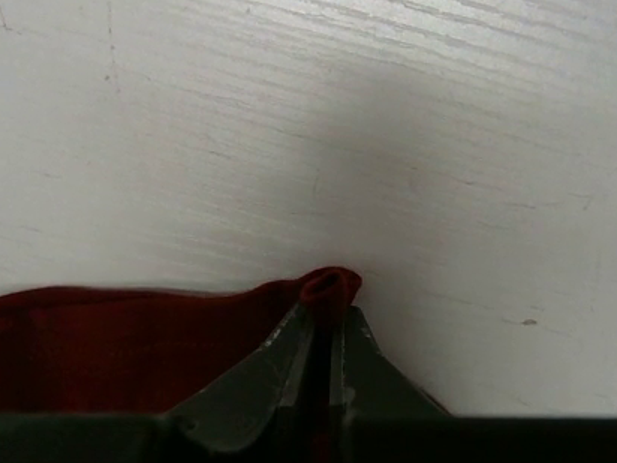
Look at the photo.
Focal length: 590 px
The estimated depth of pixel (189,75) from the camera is 14.2 centimeters.
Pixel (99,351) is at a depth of 16.1 centimeters.
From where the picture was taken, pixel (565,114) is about 13.5 centimeters away.
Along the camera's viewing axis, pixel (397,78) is 13.7 centimeters out.
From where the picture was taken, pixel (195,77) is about 14.2 centimeters away.
